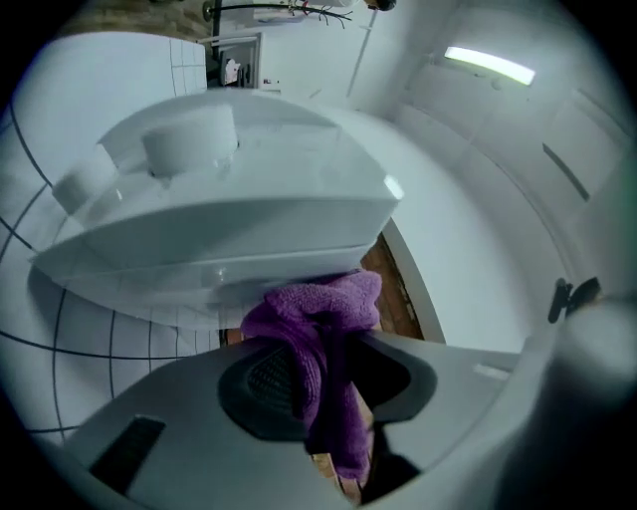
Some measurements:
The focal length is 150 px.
nearer the camera? the spot at (x=415, y=155) or the cloth @ (x=320, y=312)
Answer:
the cloth @ (x=320, y=312)
Let me know how far beyond the spot at (x=417, y=282) the spot at (x=438, y=134) sits along the viewing direction.
Answer:
around 37.1 inches
Which of the spot at (x=445, y=304) and the spot at (x=338, y=286) is the camera farther from?
Answer:
the spot at (x=445, y=304)
Tell me how far it is between the spot at (x=415, y=155) and the cloth @ (x=320, y=312).
Answer:
around 75.7 inches
Is the spot at (x=284, y=294) at less than 4 inches from the camera? Write 1 for yes and 0 for no.
Answer:
1
please estimate depth for the spot at (x=437, y=155)
Answer:
around 60.6 inches
